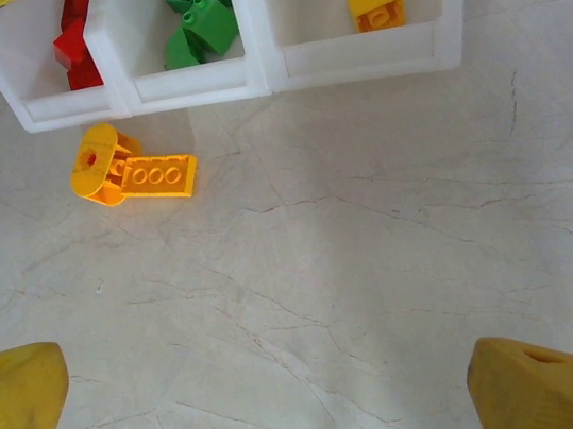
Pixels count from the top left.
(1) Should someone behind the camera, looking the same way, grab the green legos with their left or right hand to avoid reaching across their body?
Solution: Left
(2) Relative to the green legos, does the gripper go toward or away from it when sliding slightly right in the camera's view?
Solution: Away from
